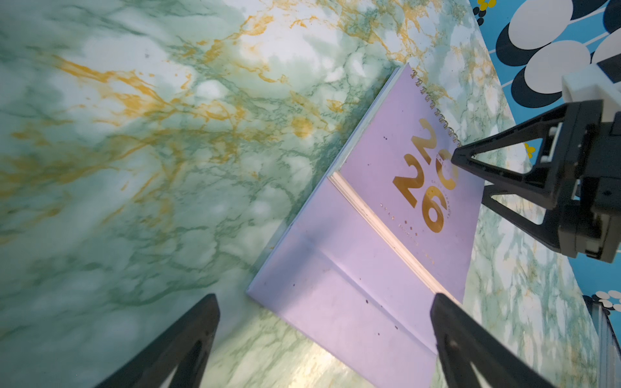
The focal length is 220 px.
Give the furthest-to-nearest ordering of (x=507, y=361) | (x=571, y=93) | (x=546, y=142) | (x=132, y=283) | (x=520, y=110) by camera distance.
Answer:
(x=520, y=110), (x=571, y=93), (x=546, y=142), (x=132, y=283), (x=507, y=361)

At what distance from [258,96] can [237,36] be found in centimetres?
3.5

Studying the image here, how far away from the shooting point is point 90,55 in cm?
9.1

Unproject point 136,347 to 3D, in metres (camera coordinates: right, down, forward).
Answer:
(-0.071, 0.060, 0.084)

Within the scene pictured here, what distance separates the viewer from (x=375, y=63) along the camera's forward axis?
195 millimetres

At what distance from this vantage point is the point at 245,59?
0.128m

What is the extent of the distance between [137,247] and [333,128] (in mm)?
124

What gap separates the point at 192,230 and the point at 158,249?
0.014 meters

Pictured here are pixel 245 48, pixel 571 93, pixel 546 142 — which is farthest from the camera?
pixel 571 93

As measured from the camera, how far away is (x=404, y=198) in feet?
0.547

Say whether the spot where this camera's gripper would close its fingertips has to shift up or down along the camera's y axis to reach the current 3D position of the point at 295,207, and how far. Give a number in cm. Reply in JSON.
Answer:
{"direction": "up", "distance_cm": 3.7}

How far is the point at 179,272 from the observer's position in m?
0.095

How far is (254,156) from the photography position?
0.121 m

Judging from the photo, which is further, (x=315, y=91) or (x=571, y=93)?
(x=571, y=93)

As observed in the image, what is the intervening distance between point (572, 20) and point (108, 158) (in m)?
0.611

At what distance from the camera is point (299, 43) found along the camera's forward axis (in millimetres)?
152

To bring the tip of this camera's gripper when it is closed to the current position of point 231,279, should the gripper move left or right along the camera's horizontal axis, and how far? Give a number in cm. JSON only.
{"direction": "left", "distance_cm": 4.3}

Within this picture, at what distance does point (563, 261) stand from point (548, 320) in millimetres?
150

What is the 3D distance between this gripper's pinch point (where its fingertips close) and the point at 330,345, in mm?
48

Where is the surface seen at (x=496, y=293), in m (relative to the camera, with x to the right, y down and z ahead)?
(0.192, 0.115, 0.238)

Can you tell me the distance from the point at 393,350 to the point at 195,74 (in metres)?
0.200

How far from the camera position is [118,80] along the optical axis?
0.095 meters

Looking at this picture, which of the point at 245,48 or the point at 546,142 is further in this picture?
the point at 546,142

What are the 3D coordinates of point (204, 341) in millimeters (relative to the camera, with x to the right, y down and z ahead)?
(-46, 59, 86)

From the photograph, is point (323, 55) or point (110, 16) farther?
point (323, 55)

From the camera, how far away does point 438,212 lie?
187 millimetres

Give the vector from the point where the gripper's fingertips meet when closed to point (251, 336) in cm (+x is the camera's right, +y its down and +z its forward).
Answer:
(-3.4, 2.0, 1.0)
